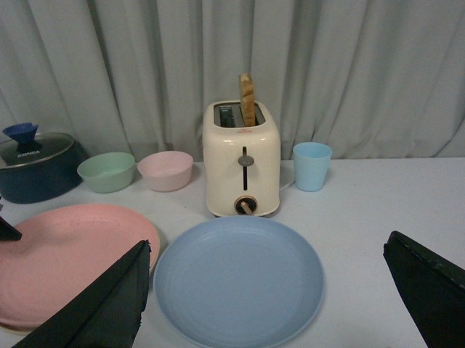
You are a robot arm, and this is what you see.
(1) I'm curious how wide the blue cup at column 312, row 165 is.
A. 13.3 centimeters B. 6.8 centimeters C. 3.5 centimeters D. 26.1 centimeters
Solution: B.
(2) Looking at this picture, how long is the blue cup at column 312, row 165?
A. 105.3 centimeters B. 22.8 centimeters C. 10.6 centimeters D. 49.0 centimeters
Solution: C.
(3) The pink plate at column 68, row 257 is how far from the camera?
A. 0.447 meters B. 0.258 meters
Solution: A.
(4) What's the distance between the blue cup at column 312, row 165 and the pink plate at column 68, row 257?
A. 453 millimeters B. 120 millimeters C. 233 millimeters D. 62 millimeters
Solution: A.
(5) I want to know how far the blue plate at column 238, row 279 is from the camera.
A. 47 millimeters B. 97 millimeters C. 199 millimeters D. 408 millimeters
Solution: D.
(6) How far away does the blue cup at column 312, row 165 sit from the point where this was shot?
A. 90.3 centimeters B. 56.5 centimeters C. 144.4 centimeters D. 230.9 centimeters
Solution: B.
